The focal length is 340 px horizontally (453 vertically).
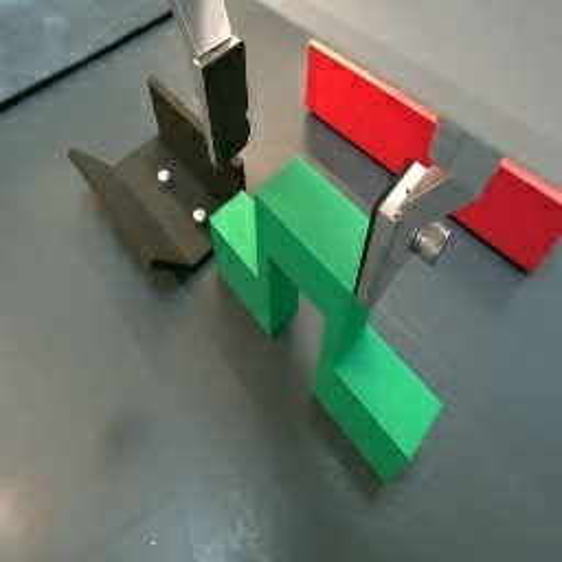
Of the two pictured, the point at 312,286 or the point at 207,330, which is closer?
the point at 312,286

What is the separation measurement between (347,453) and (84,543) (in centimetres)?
15.5

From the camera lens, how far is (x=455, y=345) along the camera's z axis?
23.9cm

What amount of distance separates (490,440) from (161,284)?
0.239 metres

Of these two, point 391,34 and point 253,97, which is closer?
point 391,34

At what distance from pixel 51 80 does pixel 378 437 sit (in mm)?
435

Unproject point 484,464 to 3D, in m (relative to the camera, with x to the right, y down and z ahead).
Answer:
(0.127, 0.084, 0.206)

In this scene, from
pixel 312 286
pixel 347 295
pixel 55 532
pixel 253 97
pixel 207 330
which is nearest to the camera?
pixel 347 295

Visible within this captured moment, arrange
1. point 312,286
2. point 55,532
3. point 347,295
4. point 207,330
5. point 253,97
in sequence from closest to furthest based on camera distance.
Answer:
point 347,295
point 312,286
point 55,532
point 207,330
point 253,97

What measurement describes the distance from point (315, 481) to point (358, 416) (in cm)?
4.3

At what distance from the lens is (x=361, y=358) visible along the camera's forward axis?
18.7 centimetres

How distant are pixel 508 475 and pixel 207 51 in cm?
23.9

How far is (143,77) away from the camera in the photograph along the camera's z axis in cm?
38.3

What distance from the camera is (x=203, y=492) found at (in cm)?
20.0

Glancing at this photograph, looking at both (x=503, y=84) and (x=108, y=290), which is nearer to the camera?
(x=503, y=84)

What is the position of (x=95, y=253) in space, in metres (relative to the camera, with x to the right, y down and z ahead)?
(-0.145, -0.017, 0.276)

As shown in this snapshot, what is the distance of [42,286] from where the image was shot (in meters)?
0.263

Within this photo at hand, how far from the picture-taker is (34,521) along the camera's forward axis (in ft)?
0.636

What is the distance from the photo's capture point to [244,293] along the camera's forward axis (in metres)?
0.241

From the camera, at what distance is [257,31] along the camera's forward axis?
424mm

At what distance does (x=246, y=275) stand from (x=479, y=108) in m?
0.172

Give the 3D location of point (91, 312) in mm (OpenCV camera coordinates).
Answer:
(-136, 18, 252)

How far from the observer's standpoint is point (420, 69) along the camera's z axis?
6.6 cm
